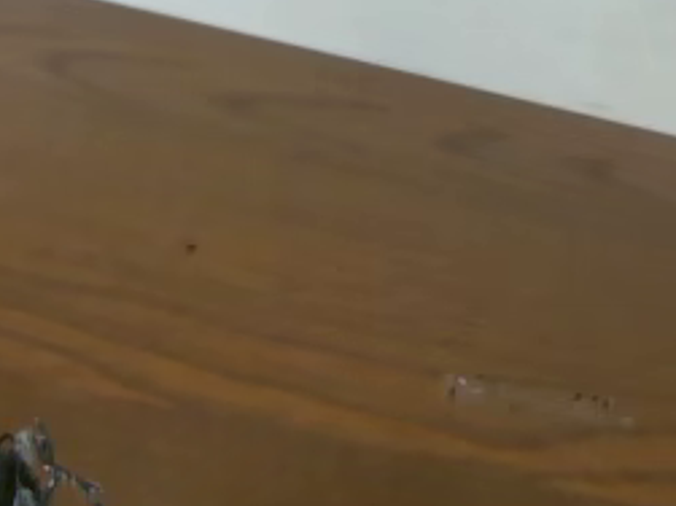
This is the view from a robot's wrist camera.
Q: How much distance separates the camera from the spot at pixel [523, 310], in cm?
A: about 40.9 cm
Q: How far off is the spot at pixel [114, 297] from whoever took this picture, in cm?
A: about 37.4 cm
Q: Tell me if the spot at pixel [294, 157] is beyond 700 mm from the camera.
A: nope
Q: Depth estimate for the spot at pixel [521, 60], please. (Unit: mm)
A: about 590 mm
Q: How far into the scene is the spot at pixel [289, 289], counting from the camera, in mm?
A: about 396 mm
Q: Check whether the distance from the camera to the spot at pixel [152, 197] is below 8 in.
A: nope
